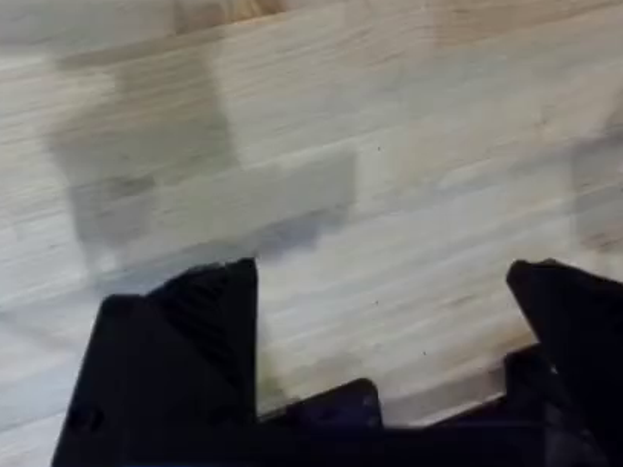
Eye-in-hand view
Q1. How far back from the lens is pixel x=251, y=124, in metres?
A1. 0.375

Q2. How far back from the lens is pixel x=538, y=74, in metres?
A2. 0.450

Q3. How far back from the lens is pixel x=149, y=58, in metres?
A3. 0.340

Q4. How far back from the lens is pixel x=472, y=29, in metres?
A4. 0.419

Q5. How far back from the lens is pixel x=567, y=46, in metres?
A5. 0.453

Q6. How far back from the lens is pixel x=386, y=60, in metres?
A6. 0.400

